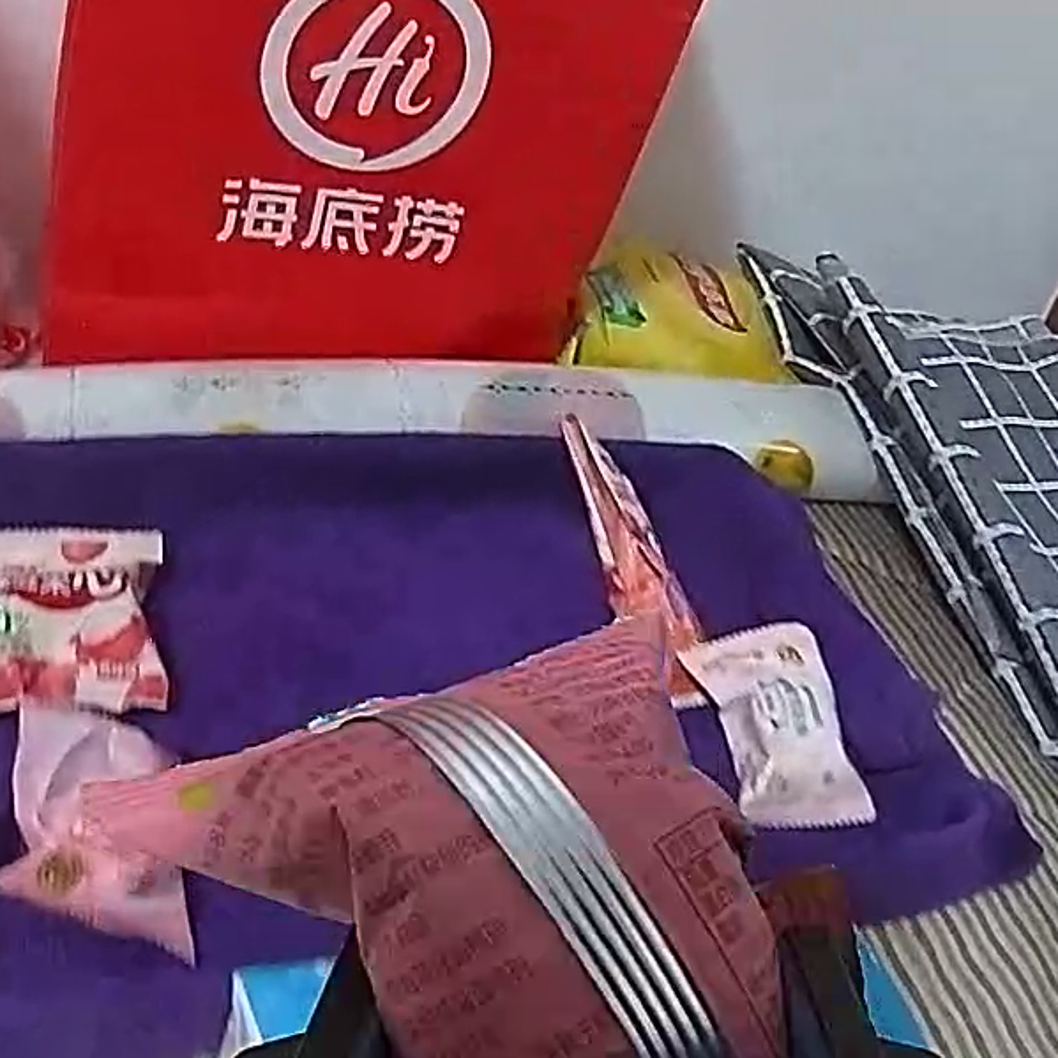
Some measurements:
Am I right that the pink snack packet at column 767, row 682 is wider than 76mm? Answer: nope
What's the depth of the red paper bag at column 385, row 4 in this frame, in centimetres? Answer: 32.0cm
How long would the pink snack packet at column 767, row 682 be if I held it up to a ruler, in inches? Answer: 2.8in
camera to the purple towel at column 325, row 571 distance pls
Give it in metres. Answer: 0.368m
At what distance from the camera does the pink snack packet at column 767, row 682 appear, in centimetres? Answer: 36.6cm
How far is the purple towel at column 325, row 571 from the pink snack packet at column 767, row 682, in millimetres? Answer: 156mm
